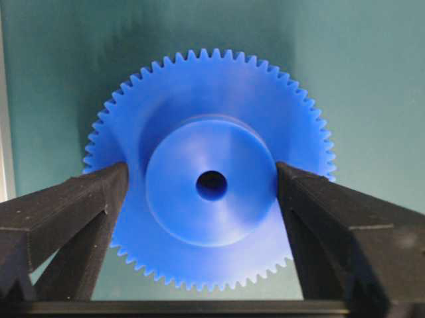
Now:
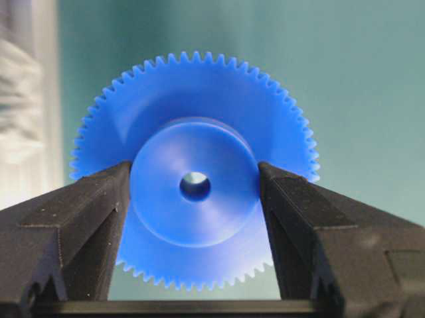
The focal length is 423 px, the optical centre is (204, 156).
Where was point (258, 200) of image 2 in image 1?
moved
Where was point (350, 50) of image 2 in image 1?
out of view
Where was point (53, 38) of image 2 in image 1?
out of view
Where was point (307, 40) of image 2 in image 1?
out of view
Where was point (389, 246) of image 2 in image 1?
on the gripper
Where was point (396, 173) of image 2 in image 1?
out of view
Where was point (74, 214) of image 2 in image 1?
on the gripper
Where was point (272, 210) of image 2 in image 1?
on the gripper
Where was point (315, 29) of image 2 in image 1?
out of view
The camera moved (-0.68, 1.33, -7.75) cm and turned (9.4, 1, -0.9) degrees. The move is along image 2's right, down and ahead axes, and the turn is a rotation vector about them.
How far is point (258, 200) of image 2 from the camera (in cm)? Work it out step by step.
Match in image 1: it moved, so can't triangulate
Depth by eye: about 15.9 cm
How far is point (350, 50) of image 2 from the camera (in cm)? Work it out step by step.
Match in image 1: out of view, so can't triangulate
Depth by eye: about 24.2 cm
